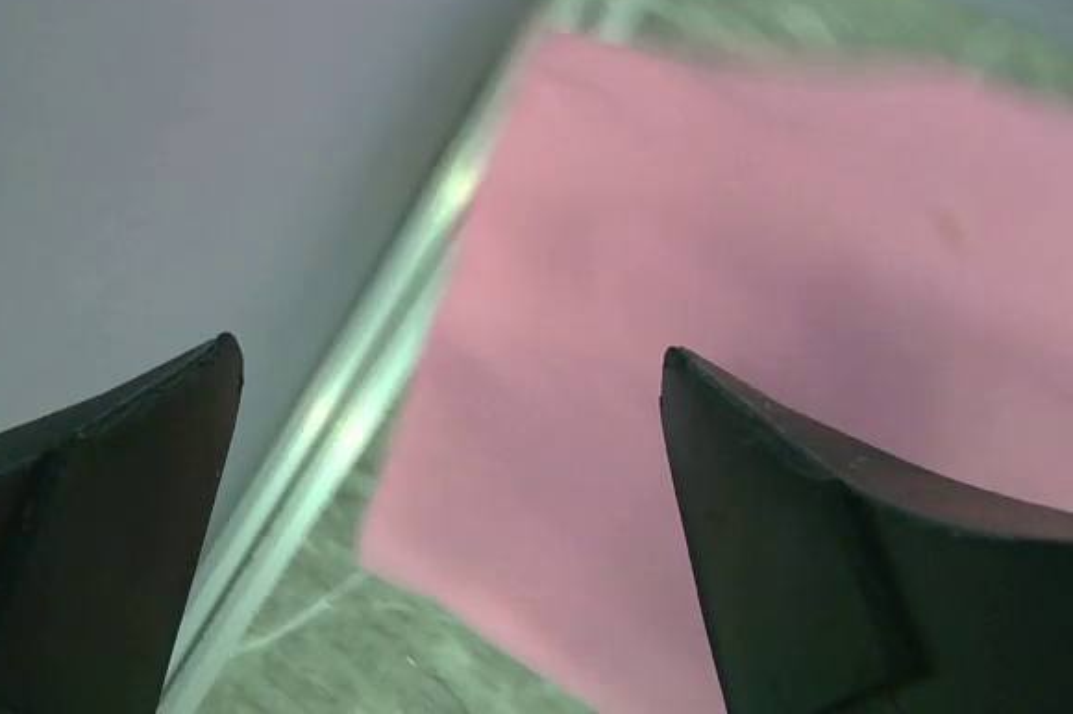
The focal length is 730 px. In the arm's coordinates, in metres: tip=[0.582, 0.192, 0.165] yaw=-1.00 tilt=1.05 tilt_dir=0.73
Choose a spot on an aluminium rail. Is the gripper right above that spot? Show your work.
Aluminium rail: pixel (361, 354)
Spot straight below the gripper: (552, 370)
Gap right in the image ≈ -0.098 m
Gap up in the image ≈ 0.007 m
Image right, in the arm's axes = (cos(yaw), sin(yaw)) = (cos(-1.00), sin(-1.00)) = (0.540, -0.841)
Image up, in the arm's axes = (-sin(yaw), cos(yaw)) = (0.841, 0.540)
Move = gap right × image right + gap up × image up = -0.098 × (0.540, -0.841) + 0.007 × (0.841, 0.540) = (-0.047, 0.086) m
Target = tip + move = (0.582, 0.192) + (-0.047, 0.086) = (0.535, 0.278) m
Distance to move = √((-0.047)² + 0.086²) = 0.098 m
Lined up (within 0.02 m)? 0.098 ≥ 0.02, so no
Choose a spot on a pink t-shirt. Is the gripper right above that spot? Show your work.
Pink t-shirt: pixel (759, 291)
Spot straight below the gripper: (552, 370)
Gap right in the image ≈ 0.072 m
Gap up in the image ≈ 0.026 m
Image right, in the arm's axes = (cos(yaw), sin(yaw)) = (cos(-1.00), sin(-1.00)) = (0.540, -0.841)
Image up, in the arm's axes = (-sin(yaw), cos(yaw)) = (0.841, 0.540)
Move = gap right × image right + gap up × image up = 0.072 × (0.540, -0.841) + 0.026 × (0.841, 0.540) = (0.061, -0.047) m
Target = tip + move = (0.582, 0.192) + (0.061, -0.047) = (0.643, 0.145) m
Distance to move = √(0.061² + (-0.047)²) = 0.077 m
Lined up (within 0.02 m)? 0.077 ≥ 0.02, so no
